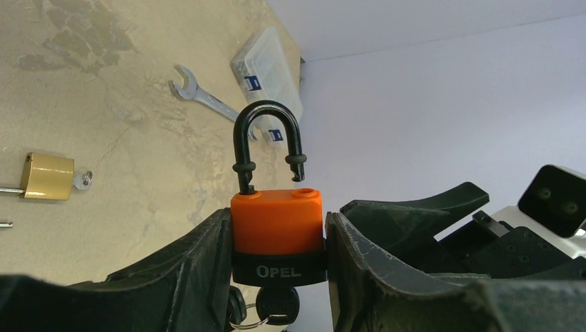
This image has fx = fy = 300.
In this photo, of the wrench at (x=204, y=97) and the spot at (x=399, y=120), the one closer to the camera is the wrench at (x=204, y=97).
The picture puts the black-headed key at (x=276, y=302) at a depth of 145 millimeters.
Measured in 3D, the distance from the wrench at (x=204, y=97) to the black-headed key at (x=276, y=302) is 359 millimeters.
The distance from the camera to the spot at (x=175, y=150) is 388 millimeters.
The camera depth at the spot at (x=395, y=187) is 713 millimeters.
